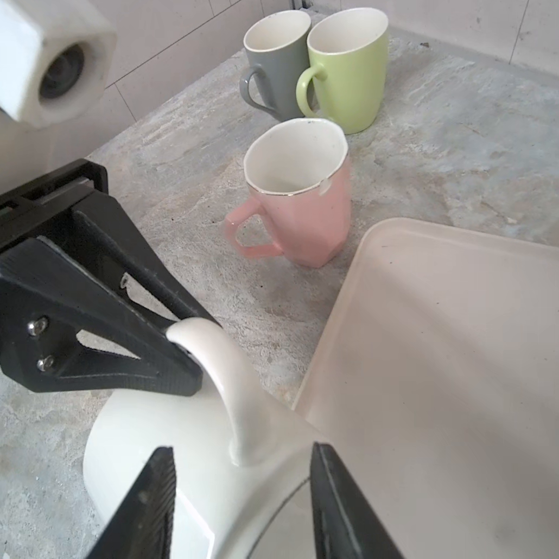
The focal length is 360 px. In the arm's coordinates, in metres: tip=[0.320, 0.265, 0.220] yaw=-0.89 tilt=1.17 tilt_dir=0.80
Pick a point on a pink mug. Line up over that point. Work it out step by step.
Pink mug: at (297, 201)
Going straight down, the gripper lands at: (326, 533)
Error right in the picture ≈ 0.015 m (measured parallel to the ground, though from here the point appears left of the landing spot)
Error up in the picture ≈ 0.190 m
Picture right, in the arm's axes = (cos(yaw), sin(yaw)) = (cos(-0.89), sin(-0.89)) = (0.629, -0.777)
Picture up, in the arm's axes = (-sin(yaw), cos(yaw)) = (0.777, 0.629)
Move = error right × picture right + error up × picture up = 0.015 × (0.629, -0.777) + 0.190 × (0.777, 0.629) = (0.157, 0.108) m
Target = tip + move = (0.320, 0.265) + (0.157, 0.108) = (0.477, 0.373) m
Length of the move = √(0.157² + 0.108²) = 0.191 m
Lined up before moving (within 0.02 m)? 0.191 ≥ 0.02, so no
